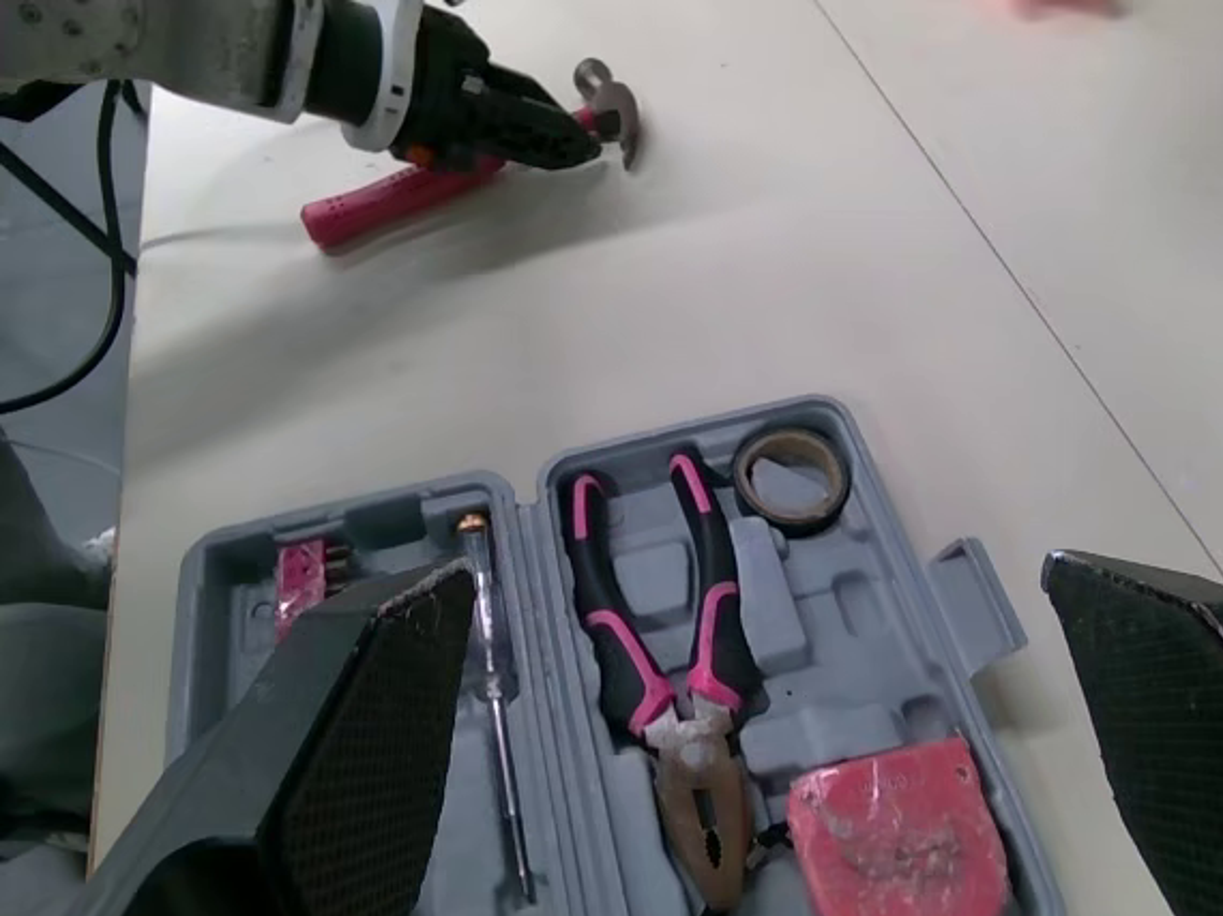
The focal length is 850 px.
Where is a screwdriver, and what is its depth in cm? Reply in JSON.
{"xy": [475, 537], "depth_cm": 30.3}
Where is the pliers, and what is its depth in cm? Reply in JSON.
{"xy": [698, 771], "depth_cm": 25.4}
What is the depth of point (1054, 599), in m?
0.10
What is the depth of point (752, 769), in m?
0.26
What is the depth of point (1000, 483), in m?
0.32
